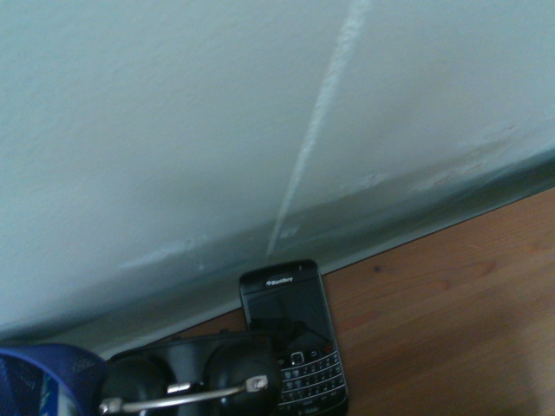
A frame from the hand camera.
Operator: camera-to-point at (26, 386) minus camera-to-point at (190, 393)? Tell me briefly.
Robot: Roughly 5.9 cm farther from the camera.
Operator: The point at (338, 336) is less than 20 cm from camera, true? Write 1 for yes and 0 for no.
Robot: 0
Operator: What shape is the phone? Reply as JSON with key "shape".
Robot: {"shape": "rounded rectangle"}
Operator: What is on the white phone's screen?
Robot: The phone is black, not white, and its screen looks dark.
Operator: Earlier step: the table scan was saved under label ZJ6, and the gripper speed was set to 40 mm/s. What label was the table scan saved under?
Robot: Label ZJ6
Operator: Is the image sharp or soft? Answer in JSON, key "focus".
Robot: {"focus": "soft"}
